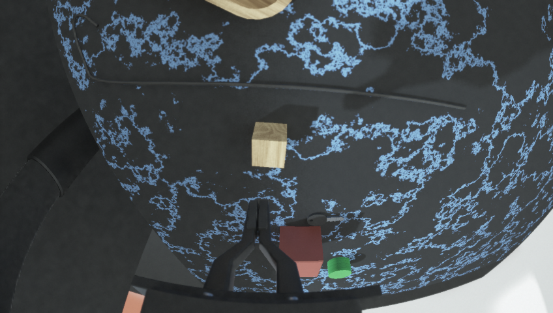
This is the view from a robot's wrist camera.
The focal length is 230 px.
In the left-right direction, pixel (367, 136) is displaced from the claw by 0.087 m to the right.
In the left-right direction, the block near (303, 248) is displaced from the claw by 0.041 m to the right.
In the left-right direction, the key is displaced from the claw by 0.062 m to the right.
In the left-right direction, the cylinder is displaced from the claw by 0.105 m to the right.
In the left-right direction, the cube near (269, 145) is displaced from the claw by 0.005 m to the right.
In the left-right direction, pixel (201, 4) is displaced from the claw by 0.038 m to the left.
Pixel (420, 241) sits 0.306 m from the gripper's fingertips.
